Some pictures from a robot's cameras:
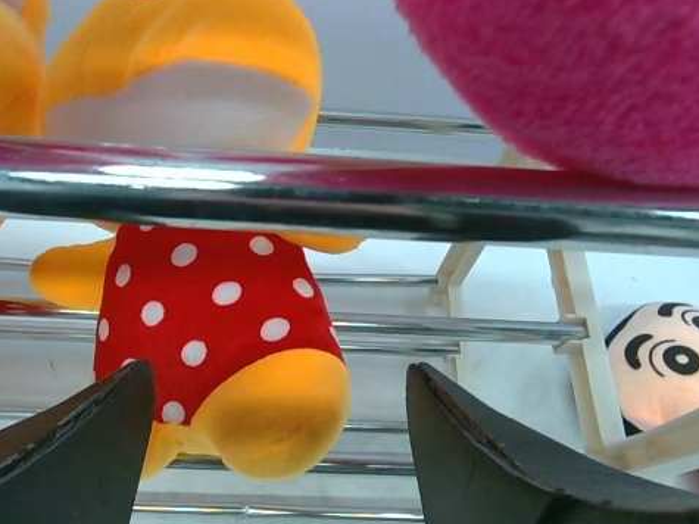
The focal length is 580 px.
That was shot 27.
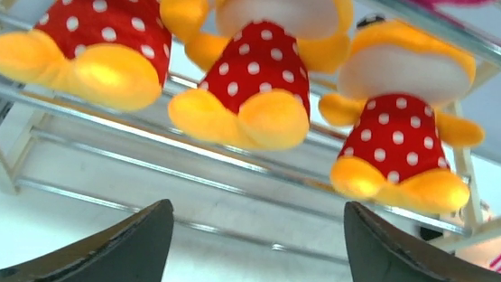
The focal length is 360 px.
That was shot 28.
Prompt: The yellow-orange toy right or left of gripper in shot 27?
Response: Left

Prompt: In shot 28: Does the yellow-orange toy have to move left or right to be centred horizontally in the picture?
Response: Left

